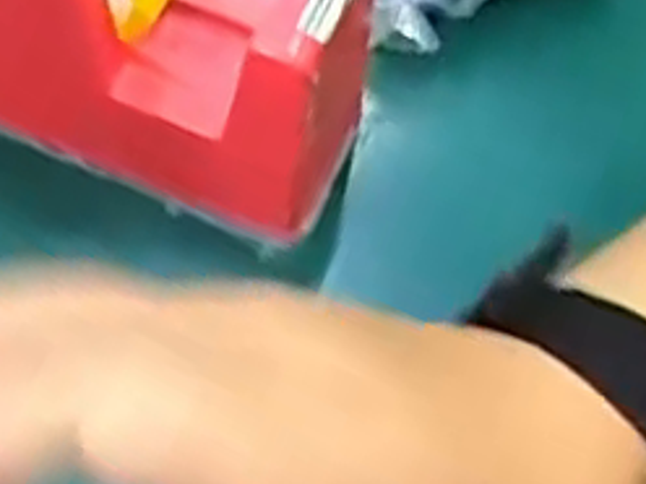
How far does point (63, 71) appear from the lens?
36.3 cm

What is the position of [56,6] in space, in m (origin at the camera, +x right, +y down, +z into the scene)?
(-0.065, -0.057, 0.344)

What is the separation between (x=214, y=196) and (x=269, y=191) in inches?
0.73

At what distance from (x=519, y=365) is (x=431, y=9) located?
0.178m

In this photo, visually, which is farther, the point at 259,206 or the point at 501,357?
the point at 259,206

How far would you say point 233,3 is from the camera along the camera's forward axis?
38.3 centimetres

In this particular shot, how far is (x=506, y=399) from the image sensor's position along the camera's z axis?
24.1 cm

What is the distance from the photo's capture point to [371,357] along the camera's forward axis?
0.229 meters

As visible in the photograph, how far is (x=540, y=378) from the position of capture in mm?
249

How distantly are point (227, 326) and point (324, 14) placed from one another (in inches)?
5.56

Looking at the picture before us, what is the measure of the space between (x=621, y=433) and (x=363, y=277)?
0.189 meters

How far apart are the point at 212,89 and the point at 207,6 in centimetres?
2.8

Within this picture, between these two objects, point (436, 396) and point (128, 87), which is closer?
point (436, 396)

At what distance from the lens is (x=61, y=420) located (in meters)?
0.196

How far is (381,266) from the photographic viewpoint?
0.432 meters

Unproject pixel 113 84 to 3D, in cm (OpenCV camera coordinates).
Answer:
(-5.3, -4.0, 36.1)

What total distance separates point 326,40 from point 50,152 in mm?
99

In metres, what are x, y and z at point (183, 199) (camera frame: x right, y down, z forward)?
(-0.037, -0.011, 0.383)

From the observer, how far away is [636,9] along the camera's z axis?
1.412 feet

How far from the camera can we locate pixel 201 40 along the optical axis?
1.246 feet
